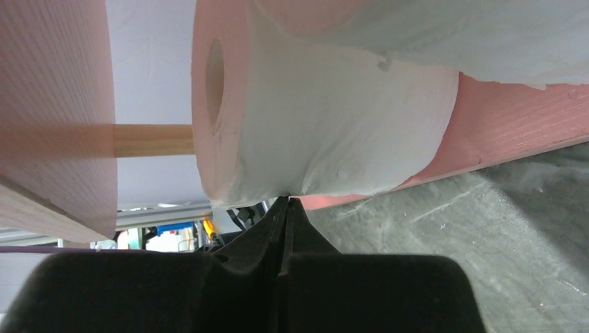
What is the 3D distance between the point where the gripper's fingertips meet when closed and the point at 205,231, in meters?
0.699

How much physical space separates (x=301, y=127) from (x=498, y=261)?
0.131 metres

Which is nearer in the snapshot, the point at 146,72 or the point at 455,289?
the point at 455,289

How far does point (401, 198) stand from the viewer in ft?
0.692

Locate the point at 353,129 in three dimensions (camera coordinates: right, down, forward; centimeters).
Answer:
(2.1, -1.4, 11.5)

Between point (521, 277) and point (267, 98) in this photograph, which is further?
point (521, 277)

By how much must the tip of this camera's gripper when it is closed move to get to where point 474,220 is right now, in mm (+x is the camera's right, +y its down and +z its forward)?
(102, 12, 16)

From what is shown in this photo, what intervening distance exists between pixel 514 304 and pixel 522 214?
0.046m

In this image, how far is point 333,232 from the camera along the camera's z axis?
290 mm

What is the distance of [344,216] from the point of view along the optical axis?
27.3 cm

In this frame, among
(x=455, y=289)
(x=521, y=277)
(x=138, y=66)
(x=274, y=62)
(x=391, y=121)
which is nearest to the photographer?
(x=455, y=289)

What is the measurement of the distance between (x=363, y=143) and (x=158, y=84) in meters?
0.489

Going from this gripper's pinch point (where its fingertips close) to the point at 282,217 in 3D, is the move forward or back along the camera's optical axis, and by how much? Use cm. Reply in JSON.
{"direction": "back", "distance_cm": 3.7}

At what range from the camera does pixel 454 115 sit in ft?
0.466

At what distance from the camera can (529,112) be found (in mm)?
113

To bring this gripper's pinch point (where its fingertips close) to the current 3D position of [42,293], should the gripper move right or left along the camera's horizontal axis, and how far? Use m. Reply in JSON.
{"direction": "left", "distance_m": 0.021}

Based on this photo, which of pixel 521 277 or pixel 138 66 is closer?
pixel 521 277

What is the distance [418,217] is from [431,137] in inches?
3.02

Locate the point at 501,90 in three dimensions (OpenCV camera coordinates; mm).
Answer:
(82, -30, 122)

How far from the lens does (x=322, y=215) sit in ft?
1.003

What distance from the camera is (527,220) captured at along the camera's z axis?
0.468ft

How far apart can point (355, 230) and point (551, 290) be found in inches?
5.52

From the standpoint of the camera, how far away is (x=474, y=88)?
132 mm

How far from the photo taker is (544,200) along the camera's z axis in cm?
13.6

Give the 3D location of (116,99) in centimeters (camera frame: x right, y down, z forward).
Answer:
(-30.9, -11.0, 50.4)

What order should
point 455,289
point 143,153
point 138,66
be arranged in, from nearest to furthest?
point 455,289 < point 143,153 < point 138,66
